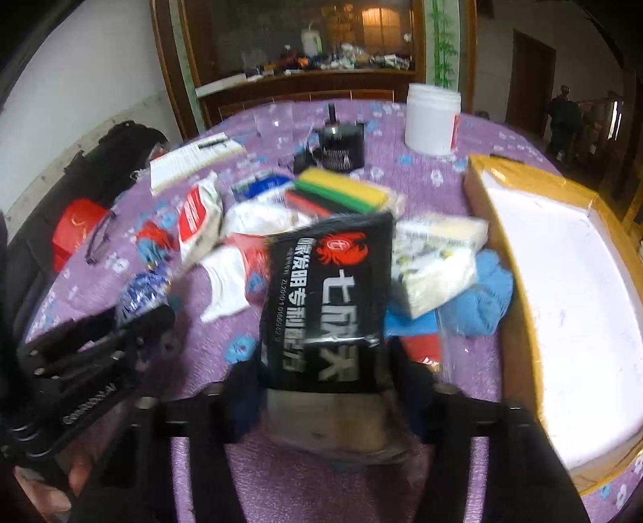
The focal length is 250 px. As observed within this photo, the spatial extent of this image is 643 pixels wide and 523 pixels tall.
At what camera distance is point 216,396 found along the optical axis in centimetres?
7.1

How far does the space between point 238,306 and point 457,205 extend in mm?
237

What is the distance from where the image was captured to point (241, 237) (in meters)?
0.15

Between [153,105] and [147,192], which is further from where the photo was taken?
[153,105]

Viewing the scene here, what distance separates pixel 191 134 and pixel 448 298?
1872 millimetres

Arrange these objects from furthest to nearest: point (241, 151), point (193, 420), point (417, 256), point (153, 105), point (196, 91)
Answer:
point (153, 105) > point (196, 91) > point (241, 151) > point (417, 256) > point (193, 420)

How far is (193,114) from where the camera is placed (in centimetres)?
125.0

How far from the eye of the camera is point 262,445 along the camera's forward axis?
11.2 centimetres

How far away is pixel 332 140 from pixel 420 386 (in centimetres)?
27.3

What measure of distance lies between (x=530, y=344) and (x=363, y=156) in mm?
279

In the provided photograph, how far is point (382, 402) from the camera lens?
8.7 cm

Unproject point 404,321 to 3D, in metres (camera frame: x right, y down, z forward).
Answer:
(0.041, 0.024, 0.129)

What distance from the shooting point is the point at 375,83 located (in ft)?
2.86

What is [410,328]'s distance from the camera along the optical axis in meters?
0.13

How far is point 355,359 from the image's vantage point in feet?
0.30

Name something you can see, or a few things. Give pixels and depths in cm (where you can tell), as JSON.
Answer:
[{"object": "yellow-edged box", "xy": [563, 282]}, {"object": "black packet", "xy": [330, 298], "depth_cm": 10.4}, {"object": "white jar", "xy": [432, 121], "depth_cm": 27.7}]

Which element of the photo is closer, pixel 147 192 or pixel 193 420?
pixel 193 420

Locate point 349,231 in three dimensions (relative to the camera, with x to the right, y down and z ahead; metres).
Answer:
(0.011, -0.023, 0.124)
